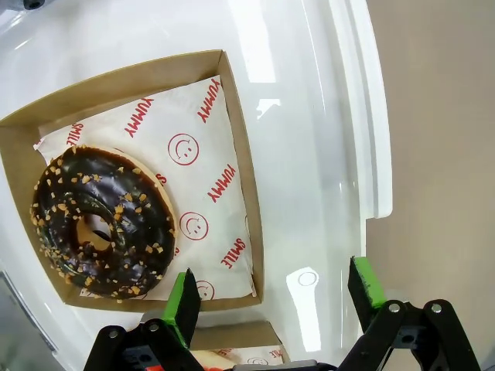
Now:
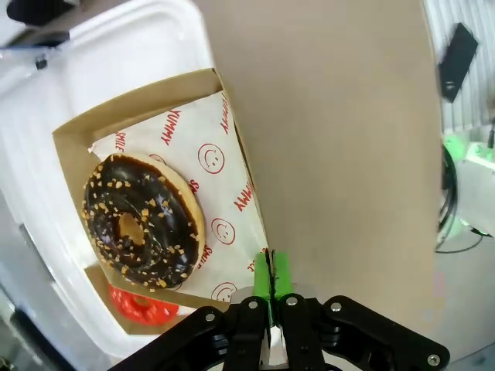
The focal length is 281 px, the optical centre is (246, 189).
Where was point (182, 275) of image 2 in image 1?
moved
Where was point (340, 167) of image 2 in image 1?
[479, 208]
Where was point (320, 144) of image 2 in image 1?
[468, 178]
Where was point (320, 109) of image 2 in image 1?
[475, 129]
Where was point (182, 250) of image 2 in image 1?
moved
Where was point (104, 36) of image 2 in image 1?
out of view
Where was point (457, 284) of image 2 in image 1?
out of view
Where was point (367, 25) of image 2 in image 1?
out of view
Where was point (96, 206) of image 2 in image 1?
moved
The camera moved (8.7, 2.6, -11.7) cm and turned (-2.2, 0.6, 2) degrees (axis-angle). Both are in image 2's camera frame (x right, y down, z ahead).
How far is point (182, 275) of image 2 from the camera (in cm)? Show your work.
Match in image 1: it moved, so can't triangulate
Estimated depth ≈ 16.2 cm
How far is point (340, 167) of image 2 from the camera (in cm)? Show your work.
Match in image 1: (479, 208)
Lens distortion: too large to triangulate
Estimated depth ≈ 29.2 cm
